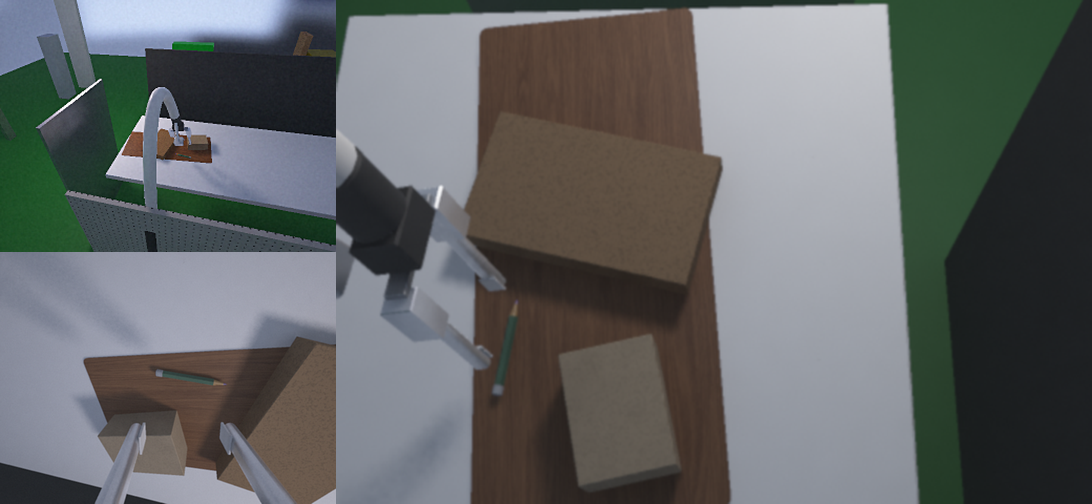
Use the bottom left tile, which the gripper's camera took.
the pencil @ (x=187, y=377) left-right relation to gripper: right
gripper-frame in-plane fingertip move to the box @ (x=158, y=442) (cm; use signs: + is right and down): (-2.6, +5.8)
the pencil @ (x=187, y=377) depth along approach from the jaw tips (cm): 7.2
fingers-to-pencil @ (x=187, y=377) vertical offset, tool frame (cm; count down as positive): -2.8
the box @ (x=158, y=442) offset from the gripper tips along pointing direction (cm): 5.8
